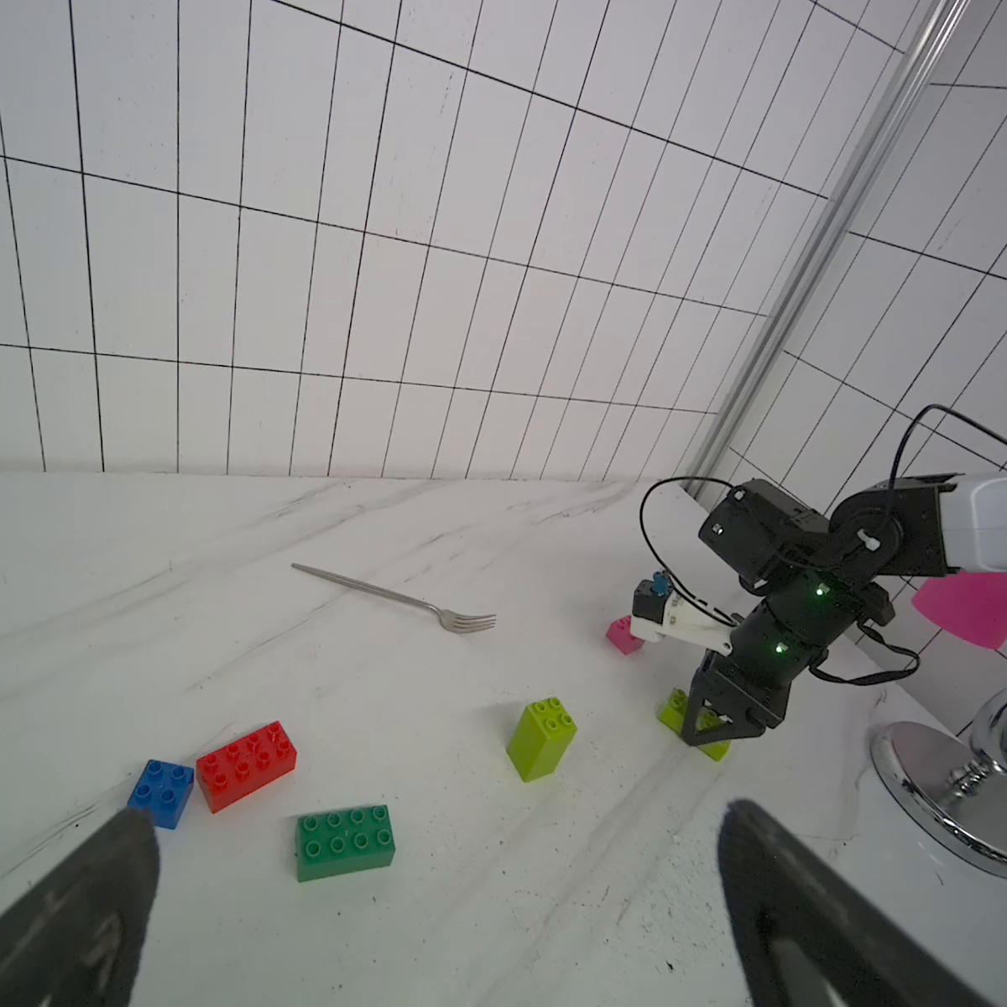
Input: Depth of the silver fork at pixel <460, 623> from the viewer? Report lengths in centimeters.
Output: 57.5 cm.
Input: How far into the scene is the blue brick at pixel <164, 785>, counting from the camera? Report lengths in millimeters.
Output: 373 mm.
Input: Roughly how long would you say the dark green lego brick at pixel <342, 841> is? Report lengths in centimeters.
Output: 6.3 cm.
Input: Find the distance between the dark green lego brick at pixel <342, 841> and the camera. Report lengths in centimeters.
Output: 37.0 cm.
